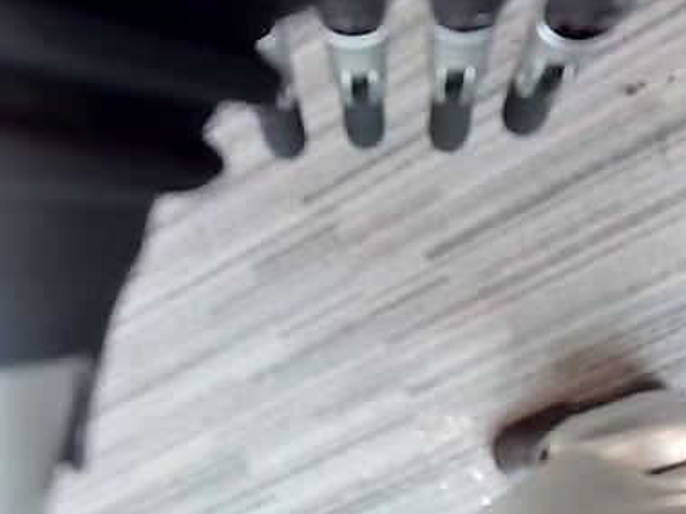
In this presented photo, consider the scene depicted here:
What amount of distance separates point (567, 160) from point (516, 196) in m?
0.07

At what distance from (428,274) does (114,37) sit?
59.0 cm

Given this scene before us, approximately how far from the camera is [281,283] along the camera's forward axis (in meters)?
0.72

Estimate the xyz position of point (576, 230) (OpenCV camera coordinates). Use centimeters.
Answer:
(26.0, -2.9, 59.8)

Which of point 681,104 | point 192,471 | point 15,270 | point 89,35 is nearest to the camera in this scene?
point 89,35

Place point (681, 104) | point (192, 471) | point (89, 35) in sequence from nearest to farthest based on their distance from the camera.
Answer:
1. point (89, 35)
2. point (681, 104)
3. point (192, 471)

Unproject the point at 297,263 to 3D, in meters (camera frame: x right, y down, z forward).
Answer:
(-0.059, 0.009, 0.715)

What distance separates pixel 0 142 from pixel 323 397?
615 millimetres

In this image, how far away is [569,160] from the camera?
0.61 meters

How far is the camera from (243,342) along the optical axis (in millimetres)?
724

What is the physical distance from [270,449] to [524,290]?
36.8cm

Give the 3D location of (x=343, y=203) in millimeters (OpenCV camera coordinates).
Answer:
(0, -68, 705)

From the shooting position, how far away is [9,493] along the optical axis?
6.47 inches

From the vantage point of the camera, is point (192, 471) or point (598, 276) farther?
point (192, 471)

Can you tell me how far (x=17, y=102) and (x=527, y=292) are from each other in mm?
581

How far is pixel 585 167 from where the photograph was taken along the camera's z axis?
1.985 feet

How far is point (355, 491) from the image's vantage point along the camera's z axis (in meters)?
0.64

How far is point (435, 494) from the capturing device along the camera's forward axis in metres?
0.60

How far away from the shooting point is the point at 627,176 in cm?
58.9

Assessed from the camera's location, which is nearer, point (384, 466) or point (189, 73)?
point (189, 73)

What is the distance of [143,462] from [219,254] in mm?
300

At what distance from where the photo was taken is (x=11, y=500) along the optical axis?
0.17 metres

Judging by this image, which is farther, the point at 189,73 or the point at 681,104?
the point at 681,104
